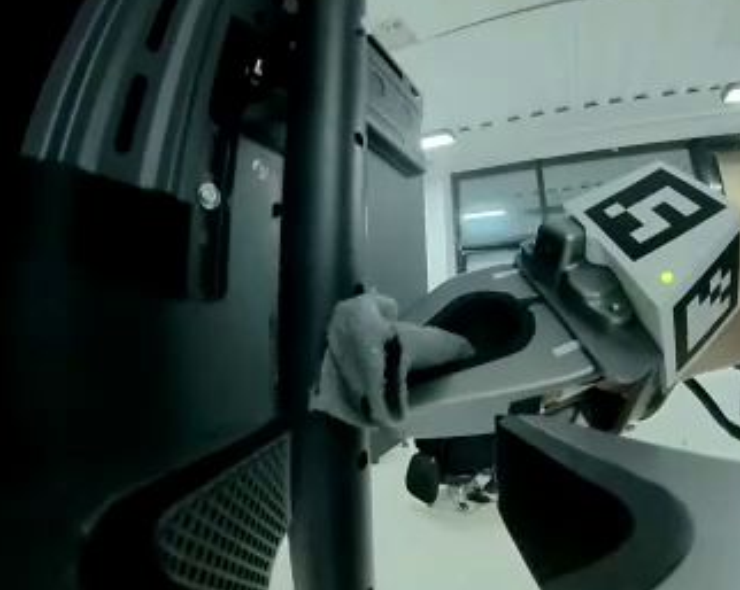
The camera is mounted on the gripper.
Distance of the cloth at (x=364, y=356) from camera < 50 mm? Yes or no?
No.
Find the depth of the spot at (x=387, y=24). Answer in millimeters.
Around 1480 mm.
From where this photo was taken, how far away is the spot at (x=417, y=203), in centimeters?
Estimated at 43.1 cm.
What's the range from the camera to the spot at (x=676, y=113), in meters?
I'd say 2.260 m.
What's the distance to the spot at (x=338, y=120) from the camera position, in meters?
Depth: 0.184 m.
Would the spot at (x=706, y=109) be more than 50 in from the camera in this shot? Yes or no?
Yes.
